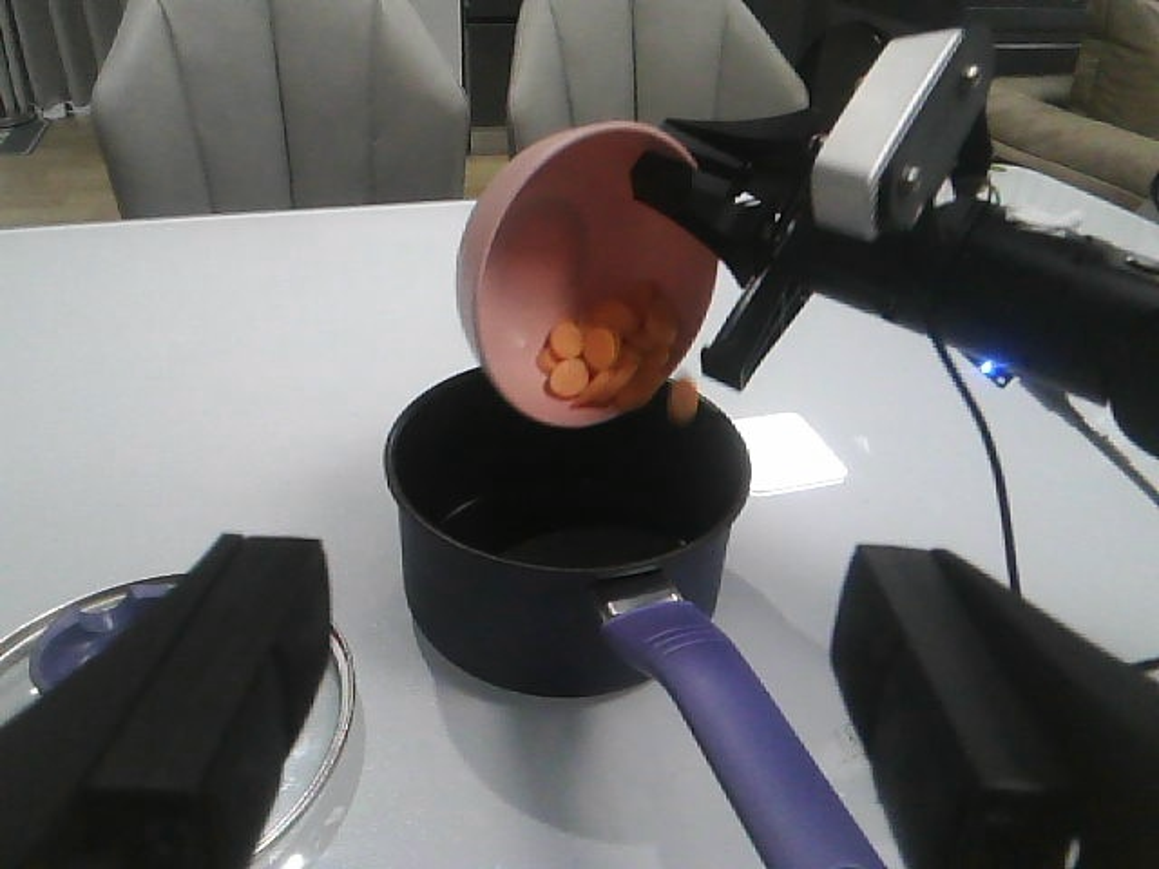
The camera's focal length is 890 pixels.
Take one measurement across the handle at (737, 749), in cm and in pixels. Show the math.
Actual size ≈ 2.8 cm
Endpoints: (712, 767), (783, 717)
Size in the image = √((783 - 712)² + (767 - 717)²) = 87 px
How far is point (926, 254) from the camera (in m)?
0.329
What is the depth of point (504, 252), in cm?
39.9
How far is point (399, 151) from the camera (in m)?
1.288
